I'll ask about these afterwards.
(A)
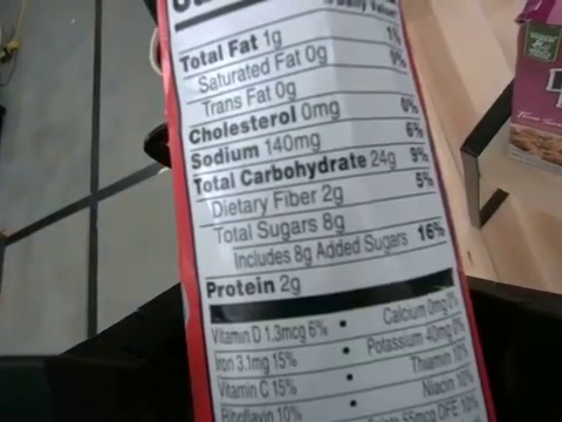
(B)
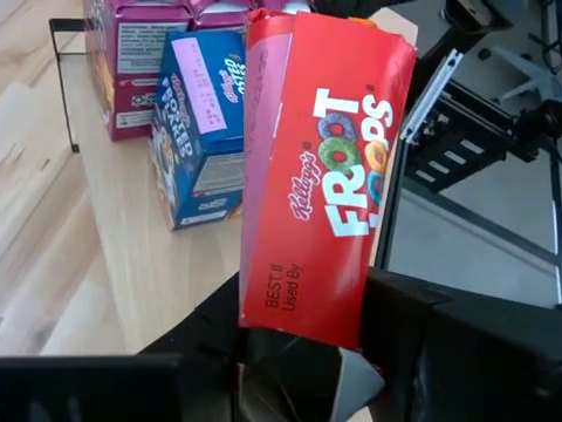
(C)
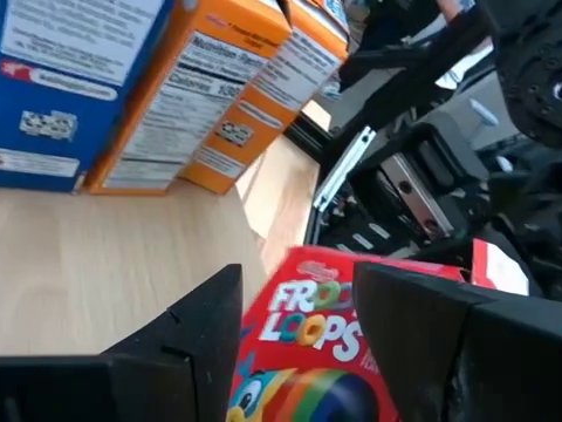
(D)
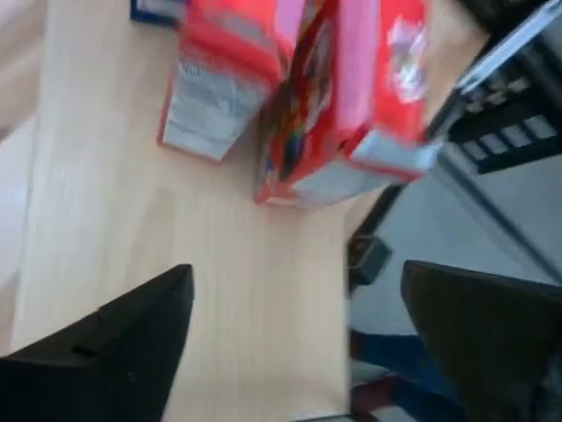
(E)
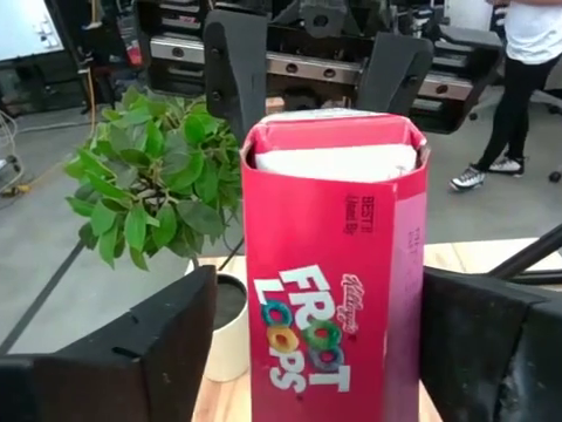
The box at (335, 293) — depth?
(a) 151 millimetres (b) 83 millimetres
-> b
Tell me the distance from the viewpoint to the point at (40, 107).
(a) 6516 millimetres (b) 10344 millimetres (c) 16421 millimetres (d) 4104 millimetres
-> d
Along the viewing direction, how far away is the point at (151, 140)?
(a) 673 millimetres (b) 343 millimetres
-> b
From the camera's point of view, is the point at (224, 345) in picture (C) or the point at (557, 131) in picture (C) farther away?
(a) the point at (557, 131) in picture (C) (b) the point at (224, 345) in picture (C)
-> a
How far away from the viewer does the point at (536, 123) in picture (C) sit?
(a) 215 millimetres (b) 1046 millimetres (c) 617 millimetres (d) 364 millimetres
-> a
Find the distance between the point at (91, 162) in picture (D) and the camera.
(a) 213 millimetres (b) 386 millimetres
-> a
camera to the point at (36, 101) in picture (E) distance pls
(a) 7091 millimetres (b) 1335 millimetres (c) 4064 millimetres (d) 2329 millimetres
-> c
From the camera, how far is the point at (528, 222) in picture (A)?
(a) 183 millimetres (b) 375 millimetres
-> b
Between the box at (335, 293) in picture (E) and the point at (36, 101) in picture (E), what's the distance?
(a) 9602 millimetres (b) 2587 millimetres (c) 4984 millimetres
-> c
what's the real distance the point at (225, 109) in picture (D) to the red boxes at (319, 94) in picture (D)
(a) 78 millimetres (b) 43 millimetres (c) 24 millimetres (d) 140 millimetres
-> b
